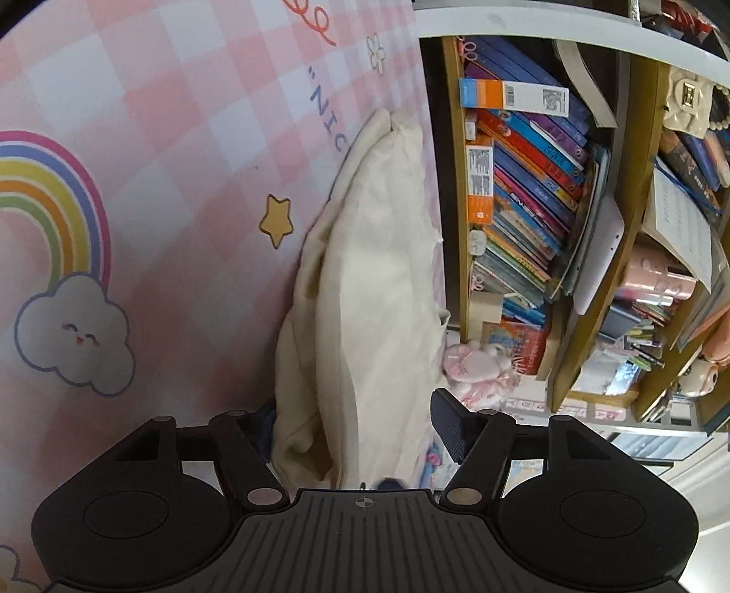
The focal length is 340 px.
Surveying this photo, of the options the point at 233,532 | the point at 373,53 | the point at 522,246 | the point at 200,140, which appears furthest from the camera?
the point at 522,246

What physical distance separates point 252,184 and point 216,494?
11.6cm

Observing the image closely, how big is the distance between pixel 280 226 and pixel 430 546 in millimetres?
141

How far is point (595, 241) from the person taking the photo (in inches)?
18.01

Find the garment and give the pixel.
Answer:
(374, 283)

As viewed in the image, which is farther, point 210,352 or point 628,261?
point 628,261

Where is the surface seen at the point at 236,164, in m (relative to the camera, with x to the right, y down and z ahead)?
(-0.051, -0.059, 0.117)

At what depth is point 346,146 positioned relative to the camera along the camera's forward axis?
194 millimetres

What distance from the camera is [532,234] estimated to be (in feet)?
1.898

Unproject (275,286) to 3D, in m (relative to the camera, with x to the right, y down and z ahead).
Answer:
(-0.042, -0.013, 0.156)

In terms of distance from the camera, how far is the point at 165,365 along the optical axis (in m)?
0.102

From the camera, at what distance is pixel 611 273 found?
1.602 feet

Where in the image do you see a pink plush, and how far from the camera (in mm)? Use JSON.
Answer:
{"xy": [475, 365], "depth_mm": 707}

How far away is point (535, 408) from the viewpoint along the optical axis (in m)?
0.884

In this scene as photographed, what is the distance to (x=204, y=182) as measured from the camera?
4.14 inches

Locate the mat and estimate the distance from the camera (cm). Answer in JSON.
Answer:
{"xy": [137, 183], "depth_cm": 8.0}

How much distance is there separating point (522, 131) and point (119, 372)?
55.4cm

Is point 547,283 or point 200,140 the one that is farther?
point 547,283

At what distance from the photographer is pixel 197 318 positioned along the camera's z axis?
11.4cm

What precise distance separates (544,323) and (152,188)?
82.4cm
